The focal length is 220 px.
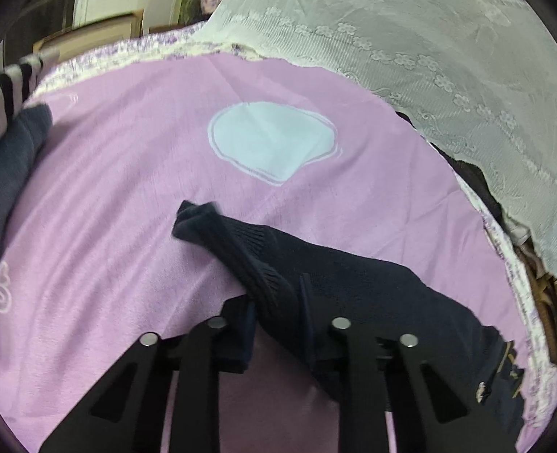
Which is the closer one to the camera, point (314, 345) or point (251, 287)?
point (314, 345)

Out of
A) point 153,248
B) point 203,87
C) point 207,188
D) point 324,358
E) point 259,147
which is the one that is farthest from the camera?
point 203,87

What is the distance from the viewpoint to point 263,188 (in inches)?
7.27

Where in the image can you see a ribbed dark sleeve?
(245,256)

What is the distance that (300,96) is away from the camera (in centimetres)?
32.1

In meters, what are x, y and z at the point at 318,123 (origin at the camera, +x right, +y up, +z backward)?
(0.053, 0.138, -0.273)

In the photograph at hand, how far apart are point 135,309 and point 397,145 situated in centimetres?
37.9

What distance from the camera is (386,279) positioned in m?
0.153

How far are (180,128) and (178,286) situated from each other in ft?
0.553

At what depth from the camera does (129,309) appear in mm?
107

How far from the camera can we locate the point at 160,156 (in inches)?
7.00

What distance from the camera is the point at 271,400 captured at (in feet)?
0.322

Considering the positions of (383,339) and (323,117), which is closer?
(383,339)

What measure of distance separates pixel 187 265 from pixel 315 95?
1.138ft

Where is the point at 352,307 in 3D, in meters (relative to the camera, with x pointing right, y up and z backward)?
(0.050, -0.055, -0.138)

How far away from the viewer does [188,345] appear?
0.065m

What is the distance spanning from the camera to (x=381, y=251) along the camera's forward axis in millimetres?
176

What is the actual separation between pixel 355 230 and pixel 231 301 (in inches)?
5.12
